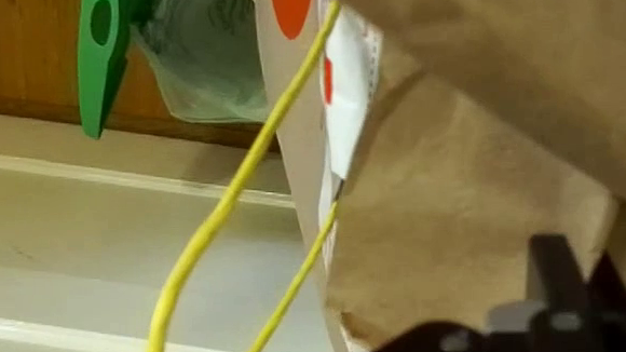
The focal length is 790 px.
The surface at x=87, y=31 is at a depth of 0.774 m.
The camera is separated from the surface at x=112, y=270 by 0.895 m.
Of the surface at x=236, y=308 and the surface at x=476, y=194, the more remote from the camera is the surface at x=236, y=308.
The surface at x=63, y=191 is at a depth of 1.085 m.
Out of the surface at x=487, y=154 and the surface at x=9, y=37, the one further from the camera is the surface at x=9, y=37.
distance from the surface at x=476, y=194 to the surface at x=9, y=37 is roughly 1.220 m
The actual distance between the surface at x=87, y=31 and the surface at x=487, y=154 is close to 0.672 m.
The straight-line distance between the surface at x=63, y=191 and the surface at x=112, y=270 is 0.233 m.
